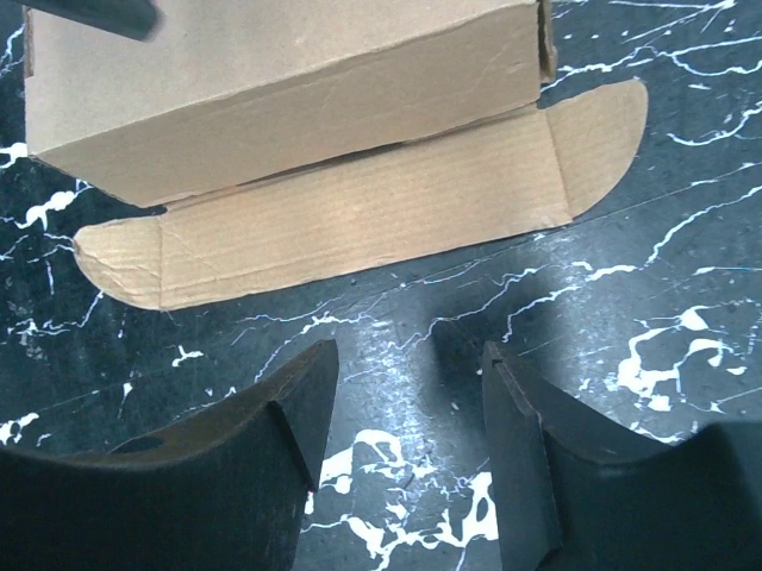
**Is the brown corrugated cardboard box near 269,86 right of the gripper or left of it? Answer in a sentence.**
It's left for the brown corrugated cardboard box near 269,86.

**Along the gripper's forward direction, how far do the fingertips have left to the brown corrugated cardboard box near 269,86? Answer in a sentence.**
That'd be 7.5 cm.

